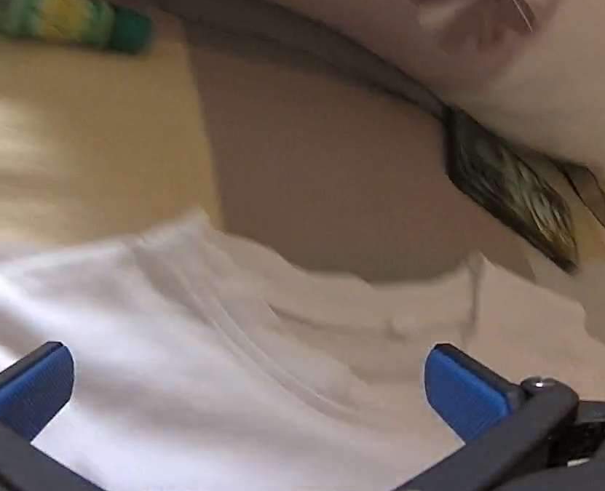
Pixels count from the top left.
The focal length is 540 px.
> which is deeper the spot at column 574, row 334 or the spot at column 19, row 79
spot at column 574, row 334
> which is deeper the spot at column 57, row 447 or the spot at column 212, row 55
spot at column 212, row 55
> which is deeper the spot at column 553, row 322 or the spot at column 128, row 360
spot at column 553, row 322
